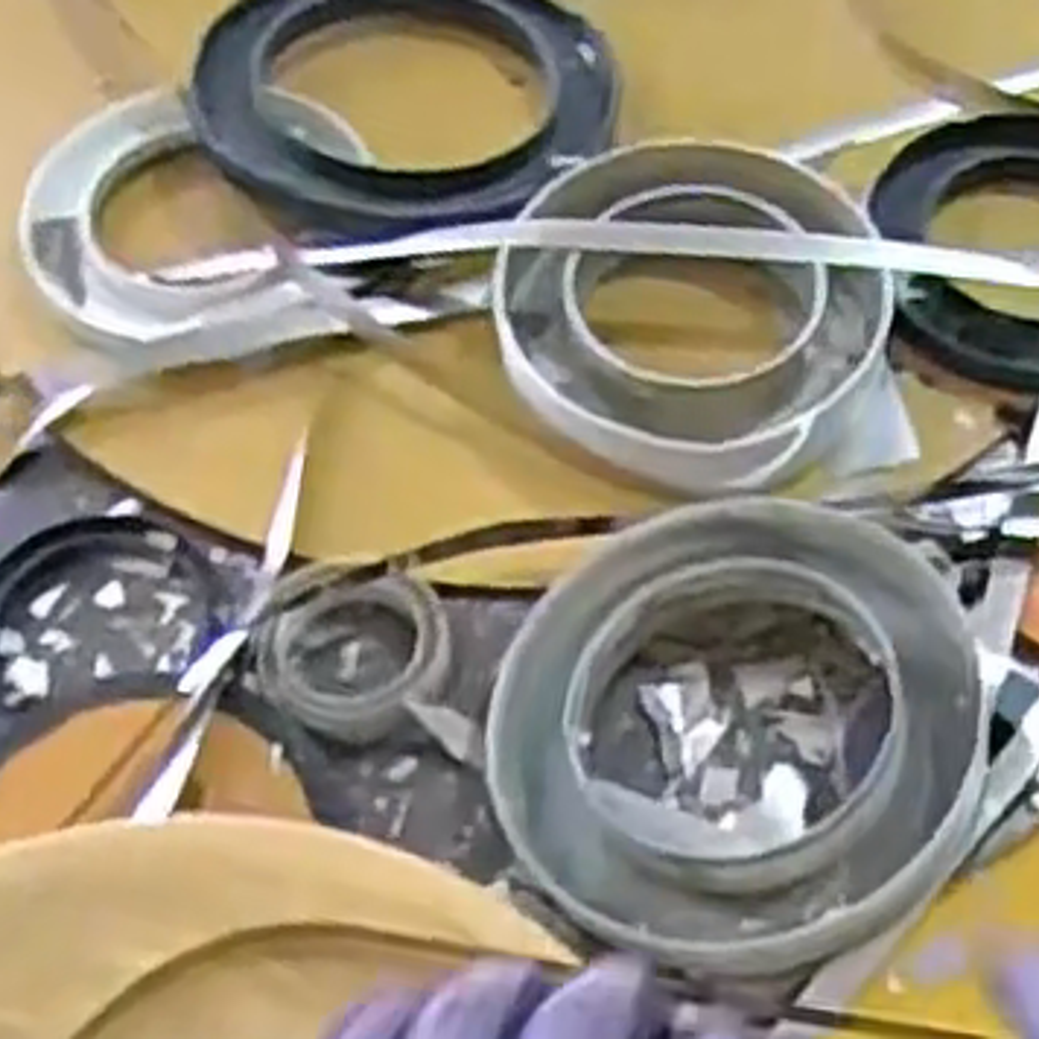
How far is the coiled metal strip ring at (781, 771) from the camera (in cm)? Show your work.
Edges: (483, 736), (986, 736)
Physical span ~ 15.0 cm
Span in pixels = 986 - 483 = 503 px
Focal length ~ 1730 px
Distance = focal length * physical span / span in pixels = 1730 * 15.0 / 503 = 51.6 cm
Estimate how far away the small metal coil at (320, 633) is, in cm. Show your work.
Edges: (254, 658), (452, 658)
Physical span ~ 6.1 cm
Span in pixels = 452 - 254 = 198 px
Distance = focal length * physical span / span in pixels = 1730 * 6.1 / 198 = 53.3 cm
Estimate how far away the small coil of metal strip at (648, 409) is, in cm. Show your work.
Edges: (491, 315), (893, 315)
Physical span ~ 14.1 cm
Span in pixels = 893 - 491 = 402 px
Distance = focal length * physical span / span in pixels = 1730 * 14.1 / 402 = 60.7 cm
